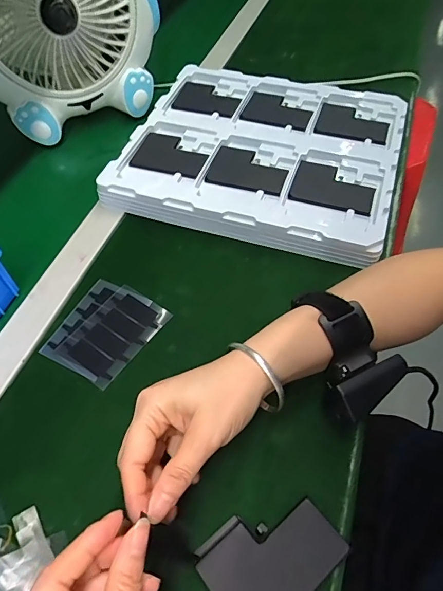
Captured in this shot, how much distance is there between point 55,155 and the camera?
583 mm

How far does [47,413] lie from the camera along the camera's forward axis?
13.37 inches

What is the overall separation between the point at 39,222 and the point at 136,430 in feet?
1.70

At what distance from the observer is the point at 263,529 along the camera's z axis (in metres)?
0.28

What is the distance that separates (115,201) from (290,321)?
0.27m

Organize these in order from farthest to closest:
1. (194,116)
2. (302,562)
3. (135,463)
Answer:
(194,116)
(302,562)
(135,463)

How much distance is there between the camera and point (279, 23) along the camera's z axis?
0.83 m

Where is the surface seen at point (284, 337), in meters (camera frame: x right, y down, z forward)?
(0.045, 0.030, 0.287)

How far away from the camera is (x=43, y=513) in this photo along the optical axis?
296 millimetres

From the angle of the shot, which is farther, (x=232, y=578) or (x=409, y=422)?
(x=409, y=422)

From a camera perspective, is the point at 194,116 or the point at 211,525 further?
the point at 194,116

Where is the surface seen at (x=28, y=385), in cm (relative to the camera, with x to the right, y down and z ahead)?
(-17.0, 7.9, 35.5)

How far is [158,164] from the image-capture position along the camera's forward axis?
489 mm

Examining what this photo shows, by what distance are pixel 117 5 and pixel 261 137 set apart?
0.29m

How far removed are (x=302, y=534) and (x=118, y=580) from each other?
135 millimetres

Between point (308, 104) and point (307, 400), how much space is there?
0.43m

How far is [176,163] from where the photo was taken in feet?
1.61

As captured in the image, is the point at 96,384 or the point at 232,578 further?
the point at 96,384

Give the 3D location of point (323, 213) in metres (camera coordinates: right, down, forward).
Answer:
(0.109, -0.088, 0.431)

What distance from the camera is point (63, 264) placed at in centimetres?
43.6

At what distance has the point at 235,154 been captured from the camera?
1.638 feet

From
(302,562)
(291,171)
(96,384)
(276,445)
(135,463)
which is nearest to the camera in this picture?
(135,463)

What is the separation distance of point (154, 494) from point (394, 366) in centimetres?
20.5
